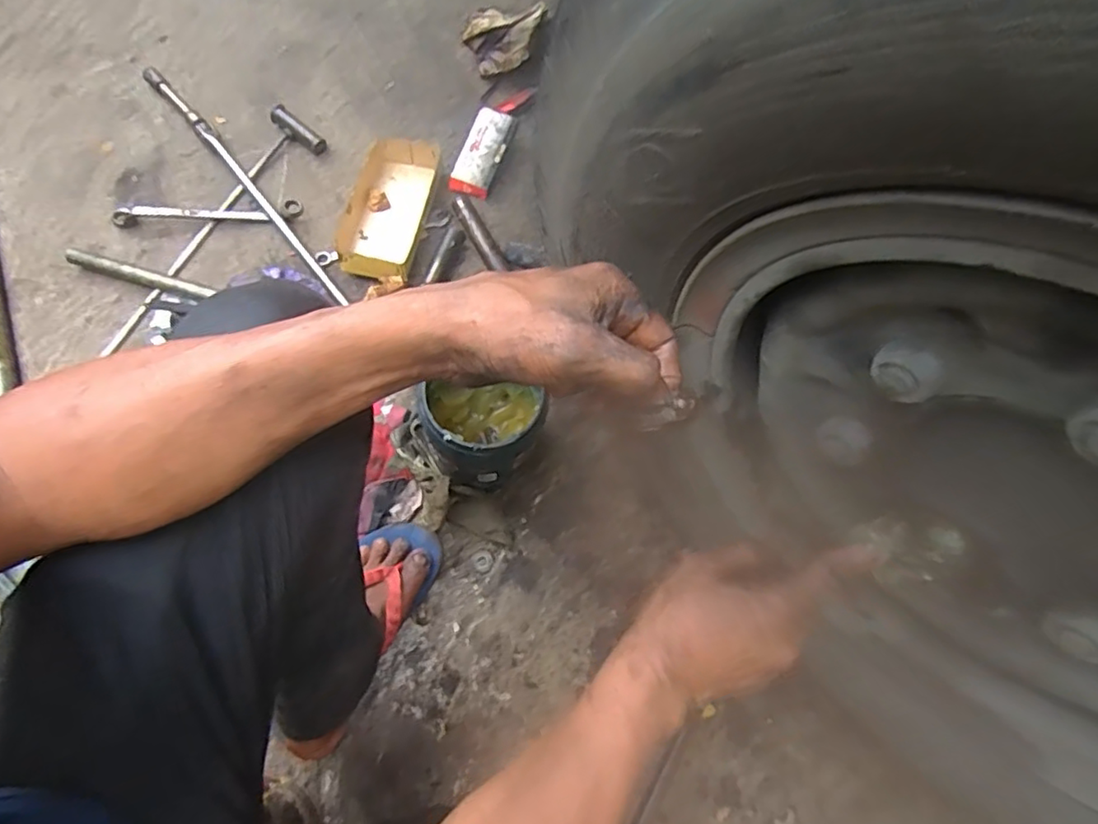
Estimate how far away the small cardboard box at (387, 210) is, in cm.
88.5
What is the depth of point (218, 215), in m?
0.872
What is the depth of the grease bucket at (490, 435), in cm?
70.9
